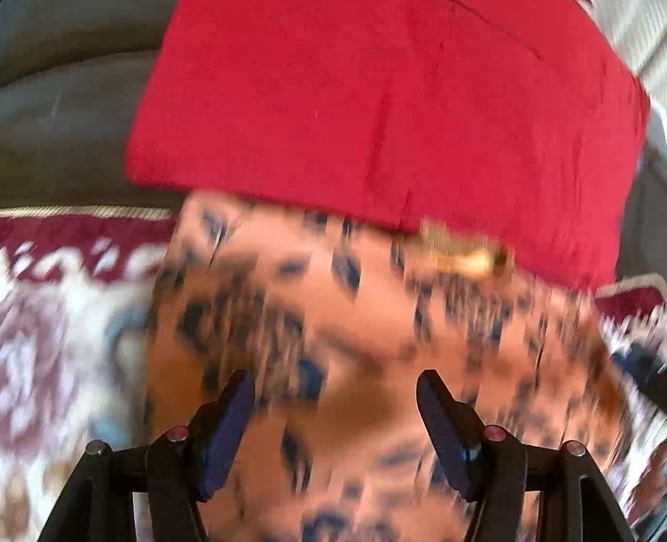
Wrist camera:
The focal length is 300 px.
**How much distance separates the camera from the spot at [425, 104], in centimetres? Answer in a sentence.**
Measured from the camera, the spot at [425, 104] is 27.6 cm away.

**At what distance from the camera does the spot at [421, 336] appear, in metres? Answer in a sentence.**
The z-distance from the camera to the spot at [421, 336] is 0.186 m.

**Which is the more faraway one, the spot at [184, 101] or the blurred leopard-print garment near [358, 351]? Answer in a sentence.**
When the spot at [184, 101] and the blurred leopard-print garment near [358, 351] are compared by camera distance, the farther is the spot at [184, 101].

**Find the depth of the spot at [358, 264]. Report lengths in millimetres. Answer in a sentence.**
Measured from the camera, the spot at [358, 264] is 198 mm away.

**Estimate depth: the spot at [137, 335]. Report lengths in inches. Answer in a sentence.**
The spot at [137, 335] appears at a camera distance of 5.9 in.

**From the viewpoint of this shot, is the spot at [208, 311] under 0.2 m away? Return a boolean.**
true

